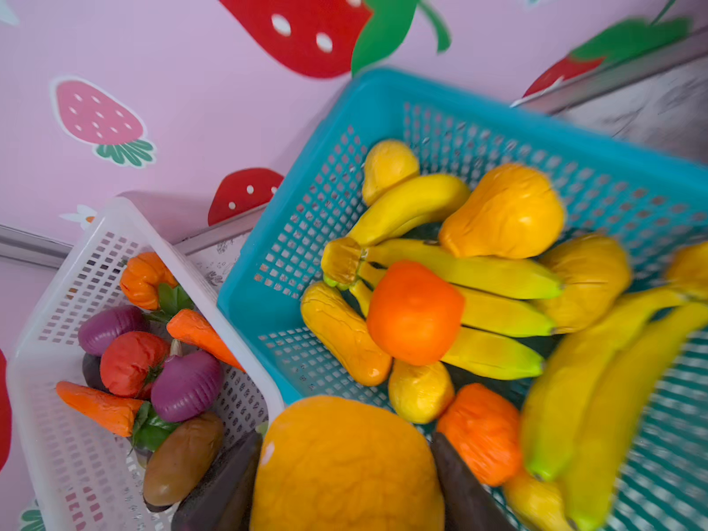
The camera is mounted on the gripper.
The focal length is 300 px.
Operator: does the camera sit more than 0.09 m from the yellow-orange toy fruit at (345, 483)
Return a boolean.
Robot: False
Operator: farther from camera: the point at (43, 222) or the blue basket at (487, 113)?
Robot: The point at (43, 222).
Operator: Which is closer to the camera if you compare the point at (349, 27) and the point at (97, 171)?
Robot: The point at (349, 27).
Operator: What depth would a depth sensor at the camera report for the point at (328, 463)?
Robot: 0.072 m.
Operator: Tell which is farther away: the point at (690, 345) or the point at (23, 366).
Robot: The point at (23, 366).
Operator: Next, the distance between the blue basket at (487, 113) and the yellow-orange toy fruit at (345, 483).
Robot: 0.243 m.
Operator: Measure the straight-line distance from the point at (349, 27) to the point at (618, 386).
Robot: 0.315 m.
